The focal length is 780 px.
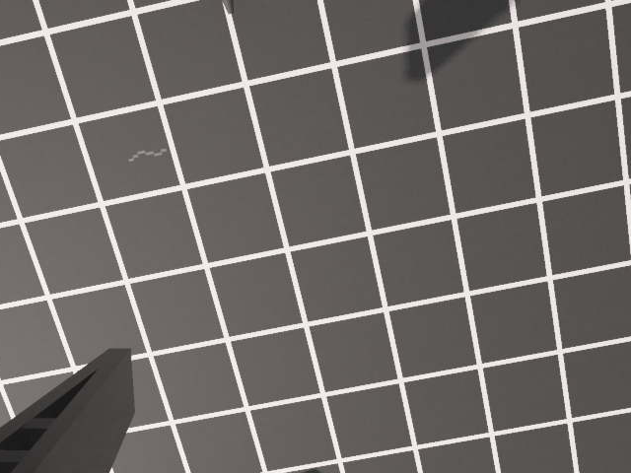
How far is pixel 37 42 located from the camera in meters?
0.171

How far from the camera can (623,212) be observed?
179 mm

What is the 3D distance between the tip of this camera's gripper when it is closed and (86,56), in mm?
99

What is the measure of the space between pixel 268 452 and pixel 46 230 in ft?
0.260

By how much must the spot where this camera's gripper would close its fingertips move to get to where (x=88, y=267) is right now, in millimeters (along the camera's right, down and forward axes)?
(-68, -18, 55)

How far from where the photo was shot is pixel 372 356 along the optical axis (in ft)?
0.633

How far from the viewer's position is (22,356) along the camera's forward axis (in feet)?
0.645

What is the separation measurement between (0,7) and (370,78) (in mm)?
81

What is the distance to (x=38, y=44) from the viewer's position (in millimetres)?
172

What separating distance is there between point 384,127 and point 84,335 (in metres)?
0.090

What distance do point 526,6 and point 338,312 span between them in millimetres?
82

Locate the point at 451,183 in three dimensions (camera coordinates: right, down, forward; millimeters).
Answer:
(31, -12, 178)

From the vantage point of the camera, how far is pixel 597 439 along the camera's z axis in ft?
0.650

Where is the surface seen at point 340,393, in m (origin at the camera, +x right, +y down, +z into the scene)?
(0.006, 0.040, 0.197)

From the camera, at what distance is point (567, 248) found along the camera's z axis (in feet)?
0.597

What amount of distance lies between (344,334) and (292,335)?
0.51 inches

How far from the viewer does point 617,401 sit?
7.66 inches

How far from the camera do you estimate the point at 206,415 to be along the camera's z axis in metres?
0.200

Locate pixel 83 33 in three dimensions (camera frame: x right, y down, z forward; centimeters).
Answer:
(-5.0, -4.4, 17.1)

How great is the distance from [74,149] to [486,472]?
0.429 ft
